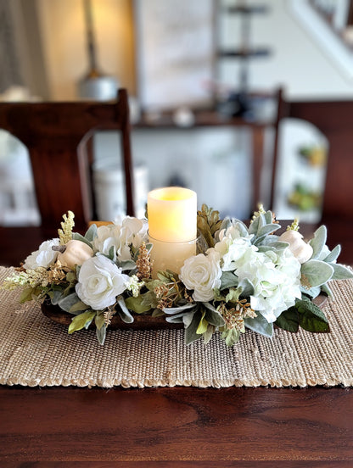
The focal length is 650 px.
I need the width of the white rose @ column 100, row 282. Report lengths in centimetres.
8.0 cm
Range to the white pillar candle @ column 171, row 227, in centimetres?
105.5 cm
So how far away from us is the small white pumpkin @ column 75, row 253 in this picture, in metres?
1.039 m
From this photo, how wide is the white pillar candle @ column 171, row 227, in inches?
3.1 in
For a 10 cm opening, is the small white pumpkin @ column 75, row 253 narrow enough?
yes
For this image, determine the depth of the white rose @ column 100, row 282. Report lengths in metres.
0.993 m
